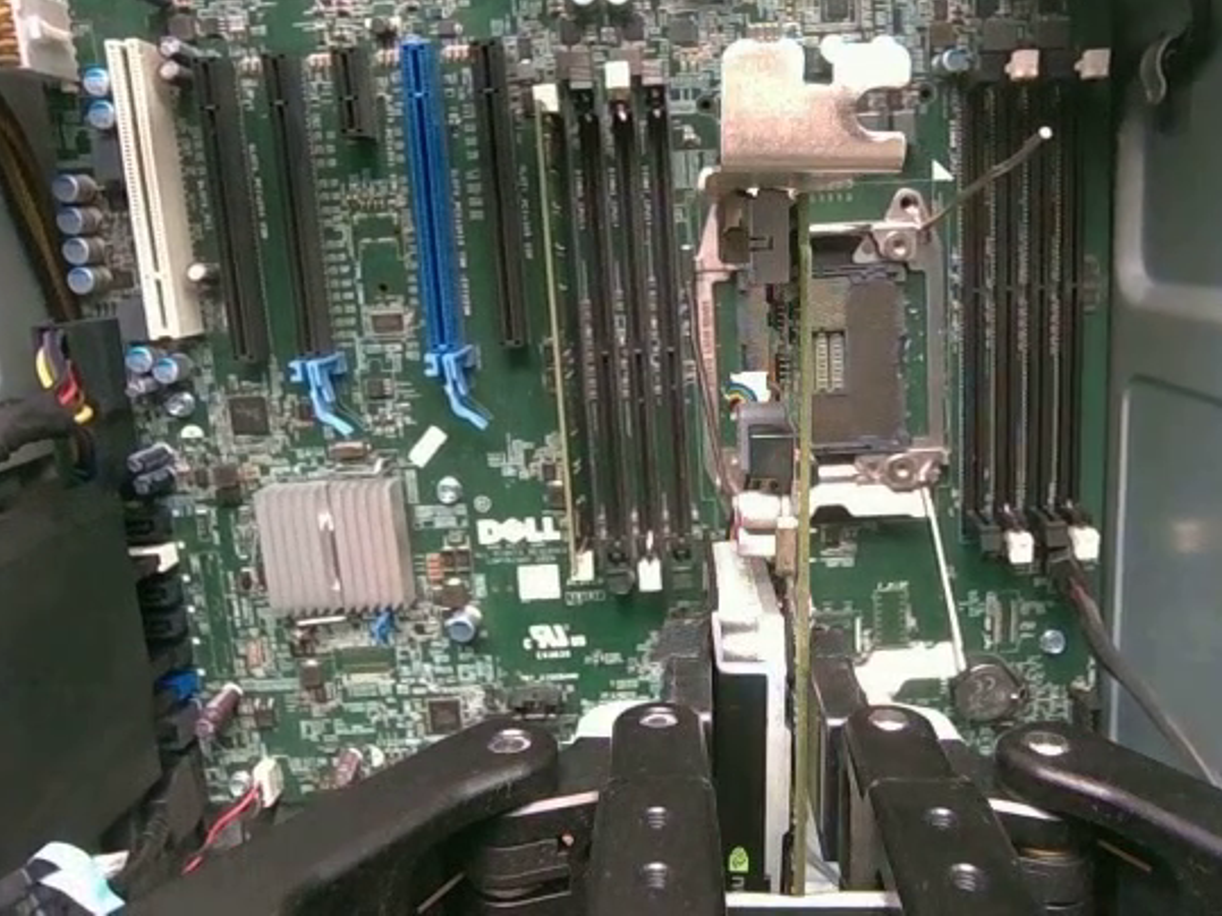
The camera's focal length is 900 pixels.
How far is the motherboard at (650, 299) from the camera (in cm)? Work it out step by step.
Physical size ≈ 30.4 cm
Endpoints: (130, 342), (1104, 262)
Apparent size = √((1104 - 130)² + (342 - 262)²) = 977 px
Distance = focal length × physical size / apparent size = 900 × 30.4 / 977 = 28.0 cm
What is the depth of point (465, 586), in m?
0.291
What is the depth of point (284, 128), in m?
0.260
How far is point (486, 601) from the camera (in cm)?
29.3
